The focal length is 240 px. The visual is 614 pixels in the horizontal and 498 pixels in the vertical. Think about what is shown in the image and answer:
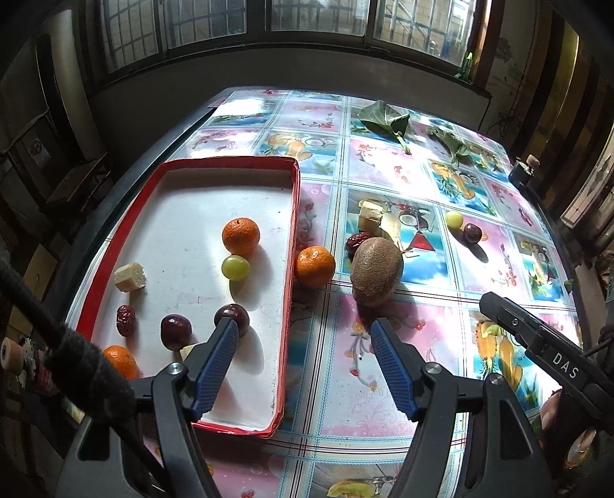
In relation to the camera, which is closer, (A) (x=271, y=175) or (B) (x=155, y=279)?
(B) (x=155, y=279)

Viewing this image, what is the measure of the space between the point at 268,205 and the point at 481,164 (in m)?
0.480

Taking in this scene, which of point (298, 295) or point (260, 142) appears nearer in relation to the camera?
point (298, 295)

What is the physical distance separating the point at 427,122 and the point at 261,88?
437 millimetres

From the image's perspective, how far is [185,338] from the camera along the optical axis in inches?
6.22

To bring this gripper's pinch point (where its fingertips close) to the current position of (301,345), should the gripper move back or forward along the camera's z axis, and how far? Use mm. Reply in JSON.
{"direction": "forward", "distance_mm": 50}

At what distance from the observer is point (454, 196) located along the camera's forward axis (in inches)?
11.89

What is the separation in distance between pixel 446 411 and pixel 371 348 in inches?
5.26

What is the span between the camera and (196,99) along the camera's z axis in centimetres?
104.2

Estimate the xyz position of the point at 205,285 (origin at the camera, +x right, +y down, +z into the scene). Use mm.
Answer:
(-90, 24, 202)

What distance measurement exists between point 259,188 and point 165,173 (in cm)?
14.7

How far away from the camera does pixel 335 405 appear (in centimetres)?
15.4

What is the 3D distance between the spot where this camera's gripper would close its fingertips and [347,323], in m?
0.075

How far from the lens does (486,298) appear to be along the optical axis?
13.6 centimetres

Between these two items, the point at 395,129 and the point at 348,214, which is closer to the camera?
the point at 348,214

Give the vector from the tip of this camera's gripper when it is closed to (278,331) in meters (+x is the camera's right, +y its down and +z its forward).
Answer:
(-0.021, 0.024, 0.054)

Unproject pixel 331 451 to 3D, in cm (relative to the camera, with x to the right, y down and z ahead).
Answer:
(2.0, 14.2, 13.2)

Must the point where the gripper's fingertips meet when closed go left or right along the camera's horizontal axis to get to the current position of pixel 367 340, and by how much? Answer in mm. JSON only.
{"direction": "right", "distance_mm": 53}

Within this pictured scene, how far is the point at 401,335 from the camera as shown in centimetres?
18.7

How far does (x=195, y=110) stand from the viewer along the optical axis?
449 mm

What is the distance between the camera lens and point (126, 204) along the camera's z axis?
0.268 meters

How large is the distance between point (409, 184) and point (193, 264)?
0.296 m

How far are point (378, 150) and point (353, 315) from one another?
11.34 inches

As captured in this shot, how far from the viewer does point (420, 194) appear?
0.294m

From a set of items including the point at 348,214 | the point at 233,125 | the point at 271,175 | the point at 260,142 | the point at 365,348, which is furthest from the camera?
the point at 233,125

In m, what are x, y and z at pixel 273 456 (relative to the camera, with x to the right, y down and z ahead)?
(-0.023, 0.145, 0.128)

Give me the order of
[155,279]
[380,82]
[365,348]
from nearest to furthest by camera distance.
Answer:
[365,348] → [155,279] → [380,82]
